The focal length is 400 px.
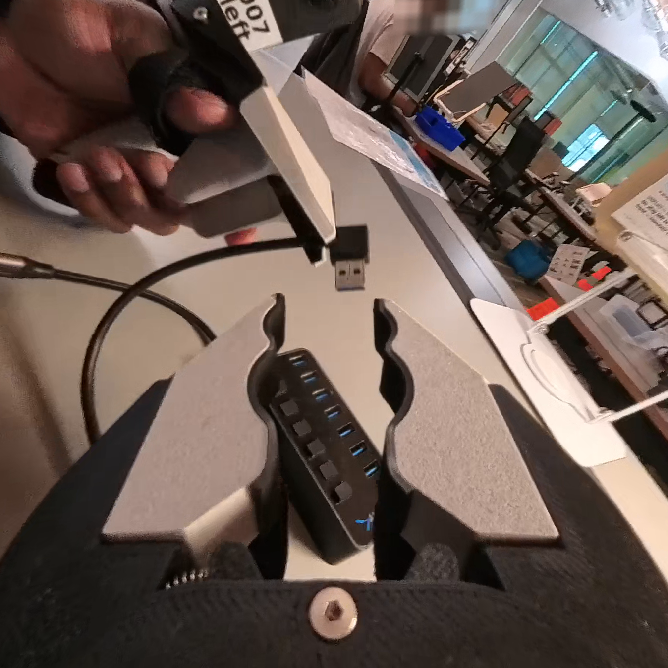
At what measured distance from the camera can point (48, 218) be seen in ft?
0.74

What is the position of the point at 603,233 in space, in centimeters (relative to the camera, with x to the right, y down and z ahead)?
(34.1, -12.7, 50.6)

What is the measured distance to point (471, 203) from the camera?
4.96 metres

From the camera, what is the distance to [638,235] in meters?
0.46

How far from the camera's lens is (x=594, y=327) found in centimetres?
158.3

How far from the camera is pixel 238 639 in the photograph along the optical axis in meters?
0.05

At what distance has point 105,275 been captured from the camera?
0.22 metres

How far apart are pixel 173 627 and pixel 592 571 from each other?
0.196ft

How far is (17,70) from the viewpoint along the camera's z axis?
0.19m

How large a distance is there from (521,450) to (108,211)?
0.709ft

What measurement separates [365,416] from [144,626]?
0.745 ft

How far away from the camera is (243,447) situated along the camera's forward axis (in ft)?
0.26

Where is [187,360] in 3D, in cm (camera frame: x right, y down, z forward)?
(-8.0, 1.5, 21.8)

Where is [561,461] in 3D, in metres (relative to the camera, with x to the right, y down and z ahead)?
(0.044, 0.025, 0.077)

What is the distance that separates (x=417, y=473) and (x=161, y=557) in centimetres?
4.4

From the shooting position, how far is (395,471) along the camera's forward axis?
2.91 inches
